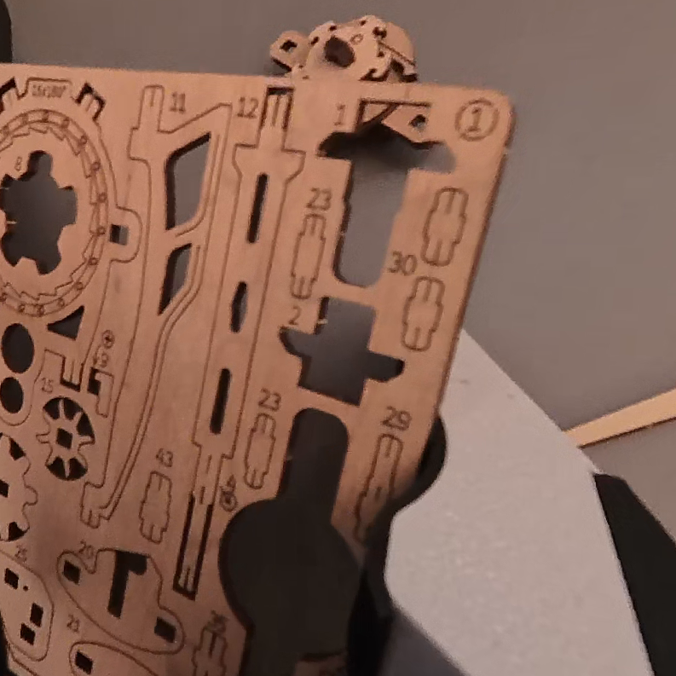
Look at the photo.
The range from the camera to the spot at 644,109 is 164 millimetres.
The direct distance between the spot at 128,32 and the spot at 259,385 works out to 165 millimetres.
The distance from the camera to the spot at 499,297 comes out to 159 millimetres.
